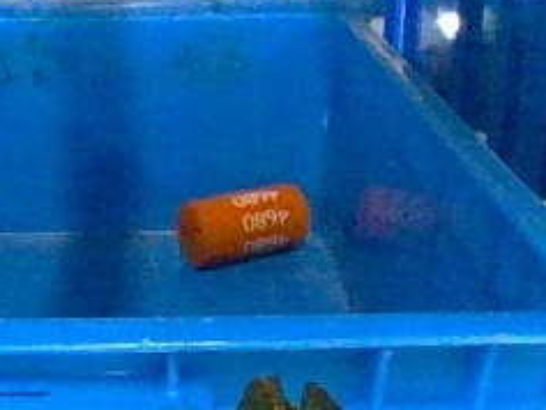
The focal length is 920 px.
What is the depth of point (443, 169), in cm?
37.3
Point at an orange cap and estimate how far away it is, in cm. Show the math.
Pixel: (238, 226)
Edge pixels: (181, 238), (310, 212)
Size in the image = √((310 − 181)² + (238 − 212)²) = 132 px
Real size ≈ 8.9 cm
Depth = focal length × real size / size in the image = 920 × 8.9 / 132 = 62.0 cm
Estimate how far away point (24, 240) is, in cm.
66.0
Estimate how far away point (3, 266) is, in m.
0.633
